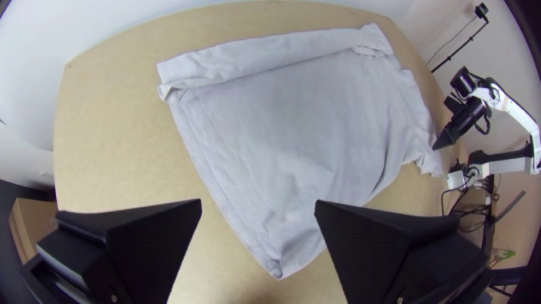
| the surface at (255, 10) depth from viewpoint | 396 mm. |
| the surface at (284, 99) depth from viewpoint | 327 mm. |
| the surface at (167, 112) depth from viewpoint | 288 mm. |
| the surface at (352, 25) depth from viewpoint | 457 mm. |
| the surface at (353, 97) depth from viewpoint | 359 mm. |
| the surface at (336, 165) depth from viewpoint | 310 mm. |
